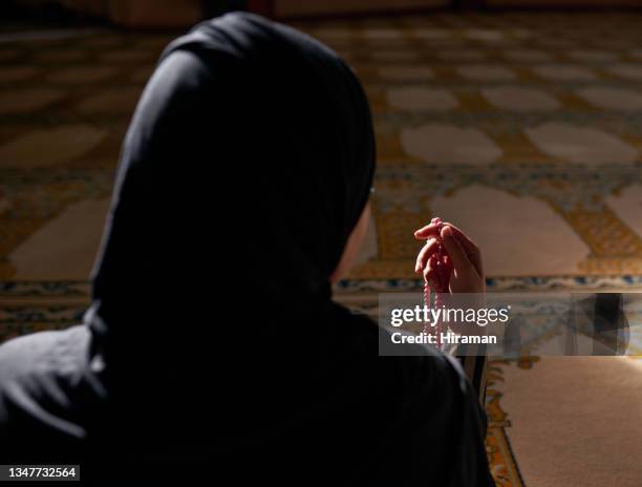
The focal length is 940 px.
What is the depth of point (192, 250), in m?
0.93
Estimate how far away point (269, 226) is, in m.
0.94
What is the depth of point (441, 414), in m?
1.04
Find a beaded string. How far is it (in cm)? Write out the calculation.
Pixel: (437, 283)
Opposite edges: (437, 348), (441, 219)
Size in the image = sqrt((441 - 437)^2 + (348 - 219)^2) = 129 px
True size: about 18.0 cm
Depth = focal length * true size / size in the image = 940 * 18.0 / 129 = 131.2 cm
